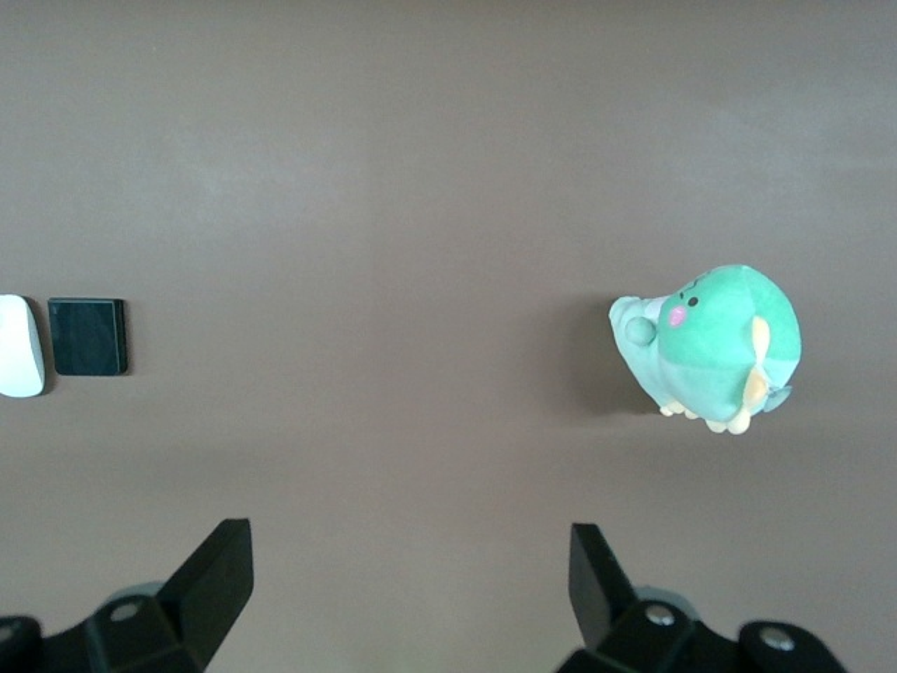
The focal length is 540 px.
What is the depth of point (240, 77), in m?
0.551
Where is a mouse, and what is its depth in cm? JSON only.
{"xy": [16, 348], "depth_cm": 57.2}
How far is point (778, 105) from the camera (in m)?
0.543
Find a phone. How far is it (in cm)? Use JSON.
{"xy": [87, 337], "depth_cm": 58.1}
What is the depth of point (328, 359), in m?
0.595
